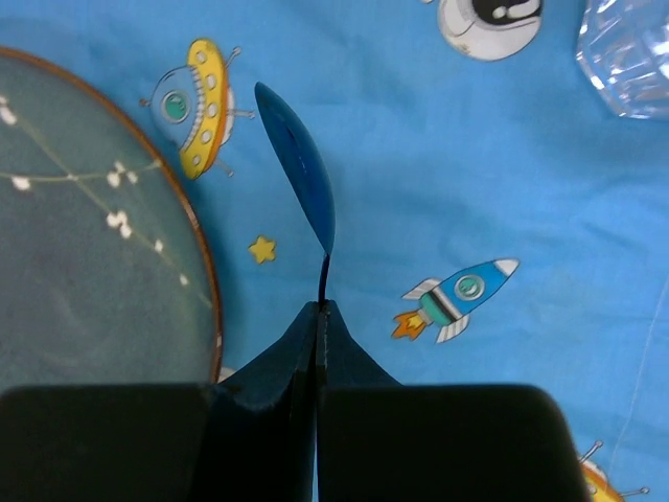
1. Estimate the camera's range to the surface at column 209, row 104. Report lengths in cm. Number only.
17
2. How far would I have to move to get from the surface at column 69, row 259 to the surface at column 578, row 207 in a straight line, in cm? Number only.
23
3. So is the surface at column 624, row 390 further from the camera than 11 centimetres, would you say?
Yes.
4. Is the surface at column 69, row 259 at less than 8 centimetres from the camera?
No.
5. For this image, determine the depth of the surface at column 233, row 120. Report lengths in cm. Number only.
17
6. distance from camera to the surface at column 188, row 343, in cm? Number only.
19
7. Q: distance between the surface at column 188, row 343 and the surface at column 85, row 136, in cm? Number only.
10
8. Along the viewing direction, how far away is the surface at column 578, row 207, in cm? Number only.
16
